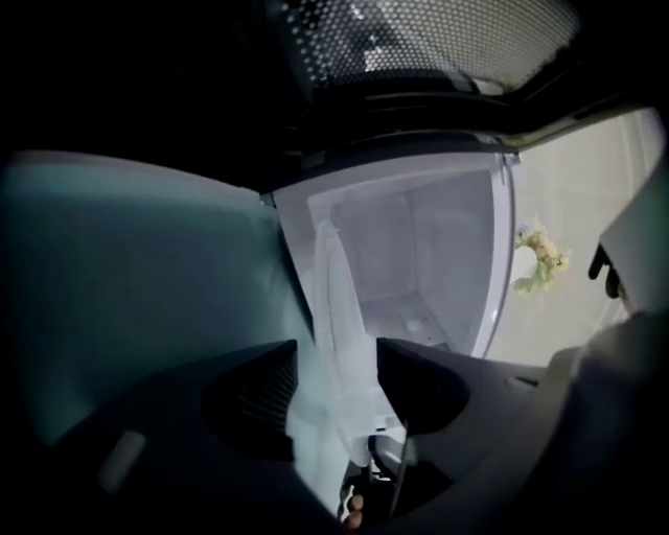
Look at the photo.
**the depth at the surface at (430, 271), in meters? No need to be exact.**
Around 0.31 m.

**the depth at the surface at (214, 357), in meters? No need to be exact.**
Around 0.07 m.

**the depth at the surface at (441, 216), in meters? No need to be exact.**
Around 0.22 m.

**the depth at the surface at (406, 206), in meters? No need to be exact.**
Around 0.34 m.

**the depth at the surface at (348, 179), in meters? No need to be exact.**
Around 0.10 m.

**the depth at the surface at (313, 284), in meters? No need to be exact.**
Around 0.14 m.

